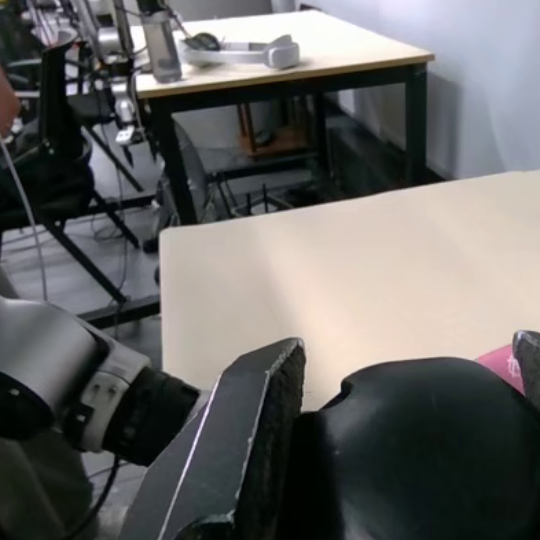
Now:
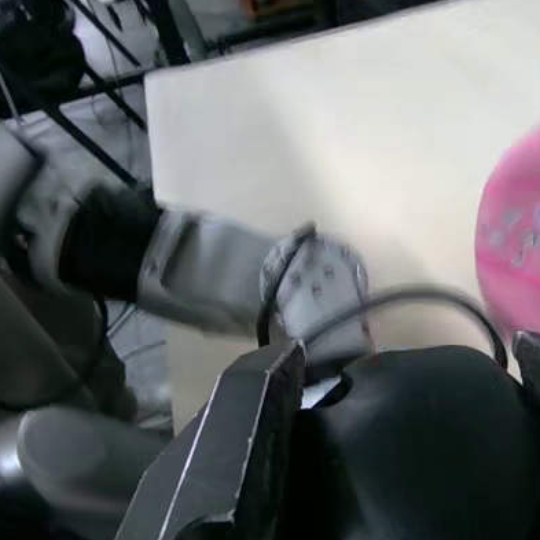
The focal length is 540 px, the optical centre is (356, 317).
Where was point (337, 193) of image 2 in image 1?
[324, 355]
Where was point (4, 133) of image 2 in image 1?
[70, 327]
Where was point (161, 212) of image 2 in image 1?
[186, 393]
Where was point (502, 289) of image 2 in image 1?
hidden
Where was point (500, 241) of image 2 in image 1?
hidden
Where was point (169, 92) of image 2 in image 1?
[180, 246]
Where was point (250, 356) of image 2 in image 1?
on the gripper
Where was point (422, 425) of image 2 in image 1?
on the gripper
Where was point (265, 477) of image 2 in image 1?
on the gripper
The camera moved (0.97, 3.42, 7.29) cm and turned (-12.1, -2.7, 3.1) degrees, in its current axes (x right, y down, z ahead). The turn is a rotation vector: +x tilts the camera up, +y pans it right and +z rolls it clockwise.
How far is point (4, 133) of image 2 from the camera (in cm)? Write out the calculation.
Same point in image 1: (70, 327)
Lens distortion: too large to triangulate
Depth by eye ≈ 25.7 cm
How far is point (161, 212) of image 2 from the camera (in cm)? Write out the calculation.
Same point in image 1: (186, 393)
Lens distortion: small
Corrected for the turn = (186, 393) rotated by (12.1, 2.7, -3.1) degrees = (216, 286)
Parallax in y = 286 - 212 = 74 px
Pixels from centre = 286 - 317 = -31 px
Depth = (focal length * move down - pixels from centre * move ahead) / parallax = (540 * 3.42 - (-31) * 7.29) / 74 = (1846.8 - (-225.99)) / 74 = 2072.79 / 74 = 28.0 cm
